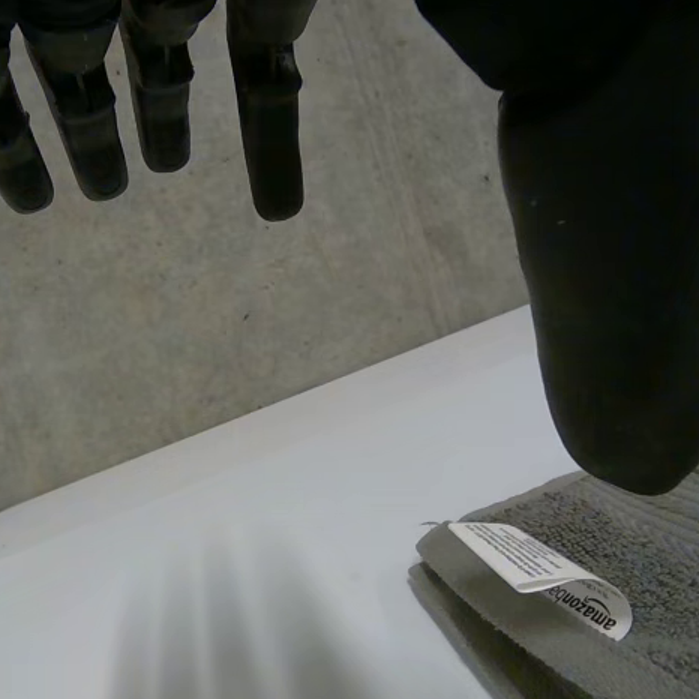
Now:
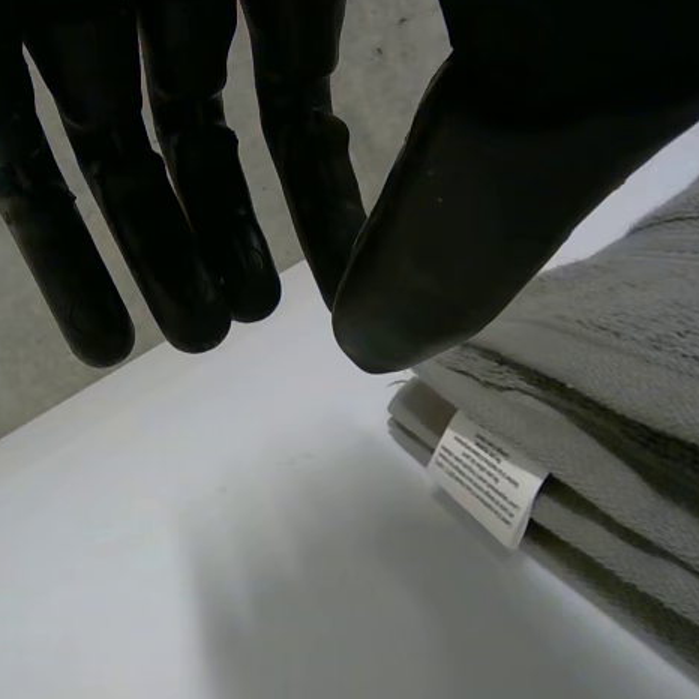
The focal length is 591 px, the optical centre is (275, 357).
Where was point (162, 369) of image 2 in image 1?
[244, 444]
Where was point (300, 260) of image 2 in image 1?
[383, 359]
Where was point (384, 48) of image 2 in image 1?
[491, 176]
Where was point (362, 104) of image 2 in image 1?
[463, 223]
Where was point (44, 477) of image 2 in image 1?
[122, 534]
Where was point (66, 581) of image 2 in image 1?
[174, 647]
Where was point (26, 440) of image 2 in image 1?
[91, 493]
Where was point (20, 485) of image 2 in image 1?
[94, 538]
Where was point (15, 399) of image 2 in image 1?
[83, 451]
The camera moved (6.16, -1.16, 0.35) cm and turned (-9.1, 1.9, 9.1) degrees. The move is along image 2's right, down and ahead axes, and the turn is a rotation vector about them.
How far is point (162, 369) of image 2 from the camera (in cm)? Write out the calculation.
In image 1: (244, 444)
Lens distortion: small
Without the rotation = (244, 444) rotated by (9.1, -1.9, -9.1) degrees = (231, 355)
Shift in x = 231 − 162 = 69 px
Pixels from centre = 231 − 275 = -44 px
Depth = (focal length × move right − pixels from centre × move ahead) ÷ shift = (591 × 6.16 − (-44) × 0.35) ÷ 69 = (3640.56 − (-15.4)) ÷ 69 = 3655.96 ÷ 69 = 53.0 cm
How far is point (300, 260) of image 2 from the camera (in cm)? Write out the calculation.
In image 1: (383, 359)
Lens distortion: small
Without the rotation = (383, 359) rotated by (9.1, -1.9, -9.1) degrees = (356, 249)
Shift in x = 356 − 300 = 56 px
Pixels from centre = 356 − 275 = 81 px
Depth = (focal length × move right − pixels from centre × move ahead) ÷ shift = (591 × 6.16 − 81 × 0.35) ÷ 56 = (3640.56 − 28.35) ÷ 56 = 3612.21 ÷ 56 = 64.5 cm
